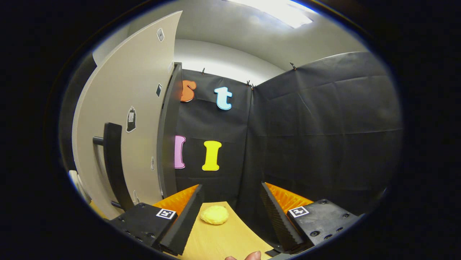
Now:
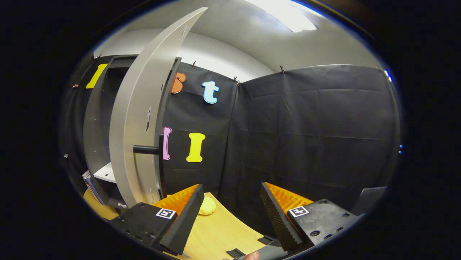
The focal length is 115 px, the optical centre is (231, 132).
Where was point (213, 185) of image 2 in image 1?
[231, 194]
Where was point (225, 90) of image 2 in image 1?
[239, 95]
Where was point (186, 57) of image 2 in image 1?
[193, 65]
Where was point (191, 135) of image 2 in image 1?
[206, 143]
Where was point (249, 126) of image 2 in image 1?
[267, 131]
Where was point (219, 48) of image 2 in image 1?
[227, 53]
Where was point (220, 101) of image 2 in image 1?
[235, 107]
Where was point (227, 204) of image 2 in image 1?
[245, 214]
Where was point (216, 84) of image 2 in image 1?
[229, 90]
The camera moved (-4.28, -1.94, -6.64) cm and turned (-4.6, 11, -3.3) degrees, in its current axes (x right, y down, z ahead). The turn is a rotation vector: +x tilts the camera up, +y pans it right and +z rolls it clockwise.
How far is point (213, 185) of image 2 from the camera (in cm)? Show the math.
In image 1: (231, 194)
Lens distortion: too large to triangulate
Depth by eye ≈ 127.5 cm
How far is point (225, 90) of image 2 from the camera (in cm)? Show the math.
In image 1: (239, 95)
Lens distortion: too large to triangulate
Depth by eye ≈ 126.2 cm
